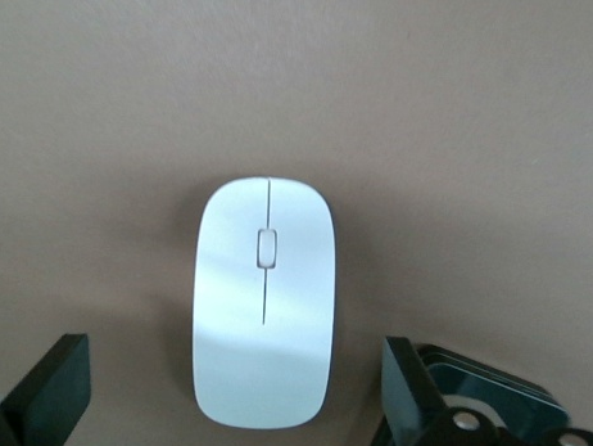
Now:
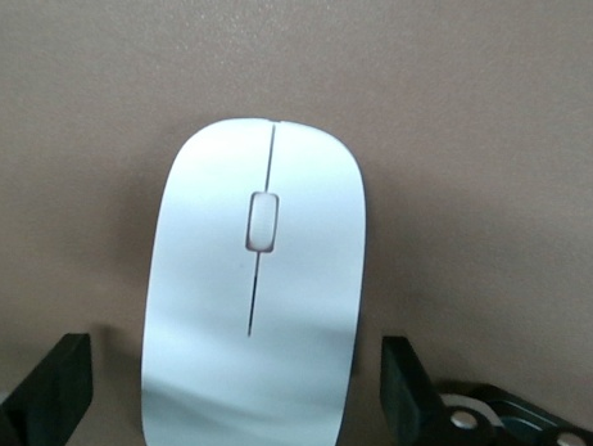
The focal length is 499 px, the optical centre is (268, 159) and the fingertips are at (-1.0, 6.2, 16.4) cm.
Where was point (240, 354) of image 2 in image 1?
[258, 337]
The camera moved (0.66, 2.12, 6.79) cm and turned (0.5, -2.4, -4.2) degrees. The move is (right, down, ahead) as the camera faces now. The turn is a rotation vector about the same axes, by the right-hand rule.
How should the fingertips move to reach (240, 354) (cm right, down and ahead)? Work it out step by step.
Same point in image 1: (258, 337)
Lens distortion: small
Corrected for the turn = (258, 337) rotated by (-0.5, 2.4, 4.2) degrees = (266, 341)
Disparity in x = 266 - 240 = 26 px
Pixels from centre = 266 - 268 = -2 px
Depth = (focal length * move right - pixels from centre * move ahead) / disparity = (499 * 0.66 - (-2) * 6.79) / 26 = (329.34 - (-13.58)) / 26 = 342.92 / 26 = 13.2 cm
Right of the camera = (x - centre x) * depth / focal length = (240 - 268) * 13.2 / 499 = -0.7 cm
Down from the camera = (y - centre y) * depth / focal length = (354 - 159) * 13.2 / 499 = 5.2 cm
From the fingertips = (right, down, depth) - fingertips = (-0.7, 5.2, 13.2) - (-1.0, 6.2, 16.4) = (0.3, -1.0, -3.2) cm
Would the fingertips close on that exact spot? maybe
